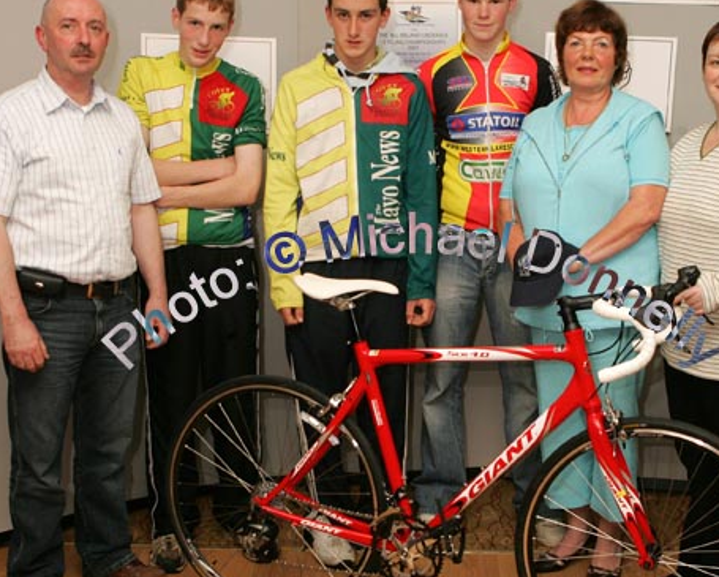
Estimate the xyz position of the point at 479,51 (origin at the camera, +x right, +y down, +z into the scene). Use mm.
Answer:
(368, -727, 2991)

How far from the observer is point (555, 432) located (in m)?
2.91

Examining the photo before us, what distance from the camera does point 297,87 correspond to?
289cm

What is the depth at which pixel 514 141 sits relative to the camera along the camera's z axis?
9.72 feet

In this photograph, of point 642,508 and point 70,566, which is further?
point 70,566

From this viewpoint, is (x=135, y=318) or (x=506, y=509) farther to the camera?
(x=506, y=509)

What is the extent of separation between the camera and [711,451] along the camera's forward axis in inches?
88.2

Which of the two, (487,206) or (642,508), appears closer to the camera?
(642,508)

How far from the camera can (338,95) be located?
9.41 ft

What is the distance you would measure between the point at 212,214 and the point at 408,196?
1.97 feet

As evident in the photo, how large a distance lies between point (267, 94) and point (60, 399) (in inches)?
49.9

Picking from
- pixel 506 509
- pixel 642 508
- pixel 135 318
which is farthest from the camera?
pixel 506 509

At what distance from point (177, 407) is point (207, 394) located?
15.5 inches

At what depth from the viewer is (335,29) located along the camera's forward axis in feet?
9.41

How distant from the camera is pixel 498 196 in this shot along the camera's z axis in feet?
9.76

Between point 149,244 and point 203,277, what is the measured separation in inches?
8.6

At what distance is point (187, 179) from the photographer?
298 cm

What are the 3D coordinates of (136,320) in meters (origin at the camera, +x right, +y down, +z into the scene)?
(-0.63, 0.09, 2.80)

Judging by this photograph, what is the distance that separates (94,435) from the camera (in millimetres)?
2825

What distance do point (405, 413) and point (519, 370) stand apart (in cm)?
45

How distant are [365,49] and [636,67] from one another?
1.06 meters

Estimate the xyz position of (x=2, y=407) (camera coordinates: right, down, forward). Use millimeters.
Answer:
(-1142, 379, 3166)

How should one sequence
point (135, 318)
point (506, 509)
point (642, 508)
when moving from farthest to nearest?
point (506, 509), point (135, 318), point (642, 508)
